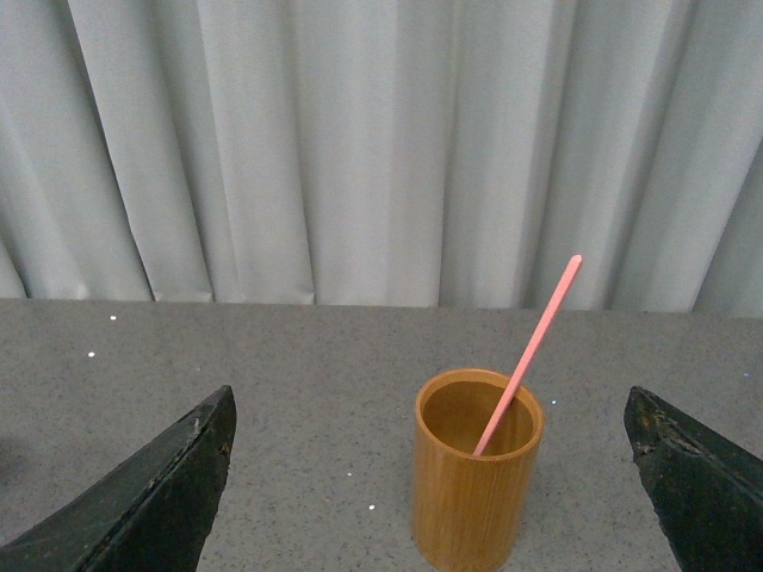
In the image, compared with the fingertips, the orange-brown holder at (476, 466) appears lower.
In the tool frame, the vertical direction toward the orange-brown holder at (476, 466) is down.
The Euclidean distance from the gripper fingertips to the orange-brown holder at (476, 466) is 8.1 inches.
